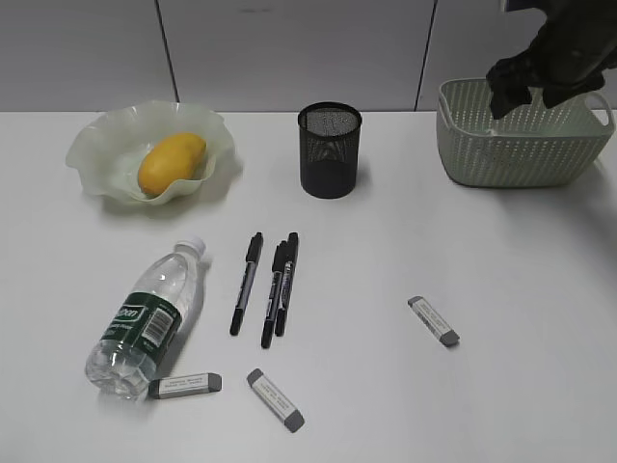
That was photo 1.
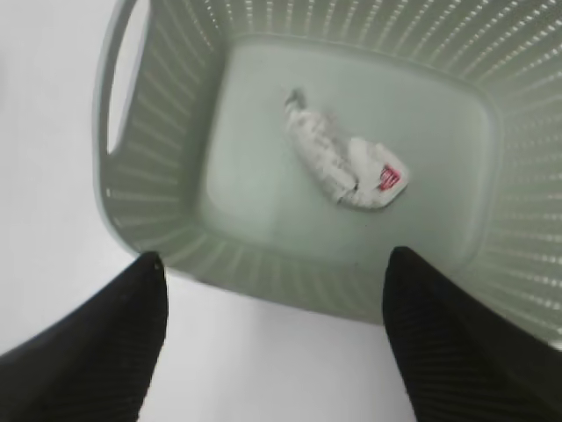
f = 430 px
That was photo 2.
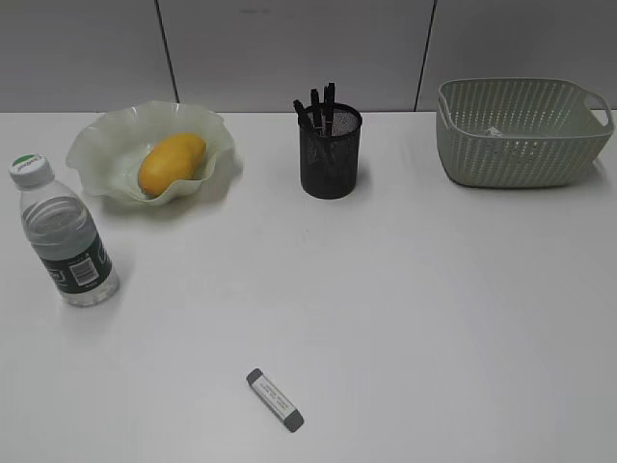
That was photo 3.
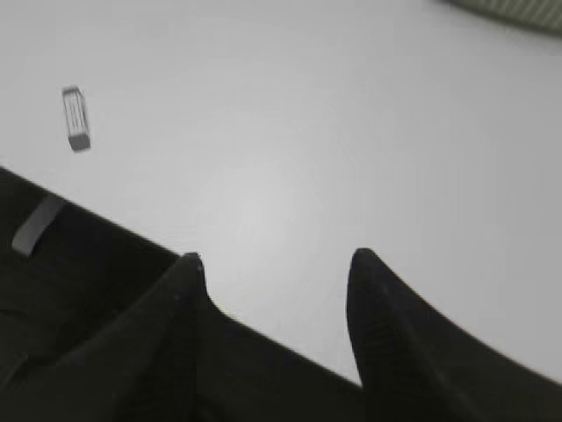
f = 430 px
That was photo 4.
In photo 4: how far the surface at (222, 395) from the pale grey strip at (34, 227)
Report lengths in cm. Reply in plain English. ~63.4 centimeters
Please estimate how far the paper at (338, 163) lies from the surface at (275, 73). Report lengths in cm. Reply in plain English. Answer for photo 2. Approximately 5.9 centimeters.
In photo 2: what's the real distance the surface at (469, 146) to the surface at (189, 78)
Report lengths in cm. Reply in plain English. 15.2 centimeters
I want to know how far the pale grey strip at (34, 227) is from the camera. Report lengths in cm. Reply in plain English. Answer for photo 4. 110.2 centimeters from the camera.
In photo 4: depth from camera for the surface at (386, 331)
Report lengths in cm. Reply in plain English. Looks like 8.8 centimeters.
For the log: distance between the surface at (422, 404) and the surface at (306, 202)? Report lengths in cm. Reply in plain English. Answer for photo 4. Estimated: 27.8 centimeters.
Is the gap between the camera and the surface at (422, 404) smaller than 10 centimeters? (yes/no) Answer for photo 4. Yes
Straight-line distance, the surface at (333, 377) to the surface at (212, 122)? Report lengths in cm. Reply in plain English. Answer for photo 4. roughly 22.7 centimeters
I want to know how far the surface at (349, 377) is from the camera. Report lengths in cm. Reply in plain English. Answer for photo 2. It's about 22.4 centimeters away.
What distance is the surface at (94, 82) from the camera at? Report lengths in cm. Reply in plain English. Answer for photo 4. Estimated at 39.9 centimeters.
